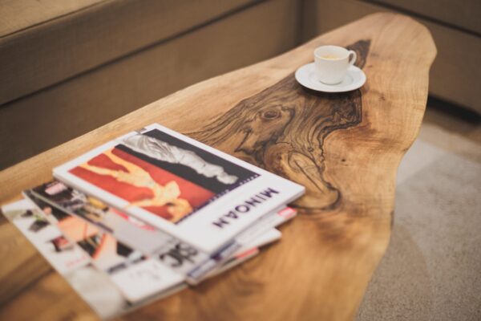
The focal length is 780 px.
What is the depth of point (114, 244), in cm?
99.5
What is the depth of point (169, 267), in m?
0.96
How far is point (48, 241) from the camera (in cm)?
100.7
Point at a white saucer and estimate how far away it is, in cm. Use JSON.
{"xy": [317, 86], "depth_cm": 132.4}
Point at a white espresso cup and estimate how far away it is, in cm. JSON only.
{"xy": [333, 63], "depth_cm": 130.7}
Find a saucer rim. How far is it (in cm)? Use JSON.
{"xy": [326, 86], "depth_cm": 132.8}
